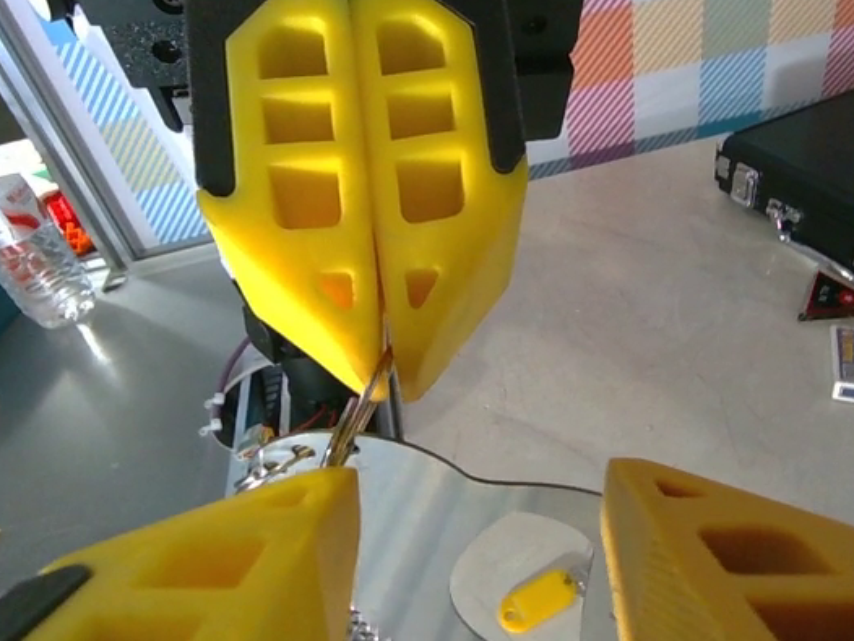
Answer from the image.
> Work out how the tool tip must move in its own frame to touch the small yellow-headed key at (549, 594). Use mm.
right 45 mm, down 266 mm, forward 176 mm
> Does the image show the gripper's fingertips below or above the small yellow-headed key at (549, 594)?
above
